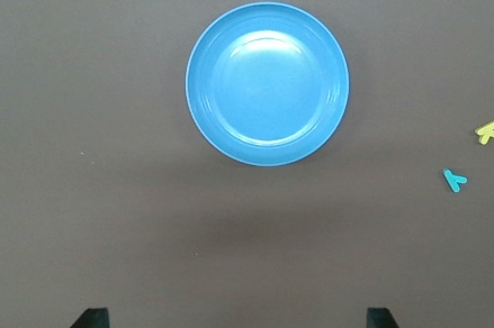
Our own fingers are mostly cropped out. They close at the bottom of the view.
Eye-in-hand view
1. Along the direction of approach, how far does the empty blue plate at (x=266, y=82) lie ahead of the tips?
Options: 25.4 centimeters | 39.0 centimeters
39.0 centimeters
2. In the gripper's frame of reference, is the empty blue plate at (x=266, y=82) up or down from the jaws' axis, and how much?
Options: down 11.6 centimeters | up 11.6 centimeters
up 11.6 centimeters
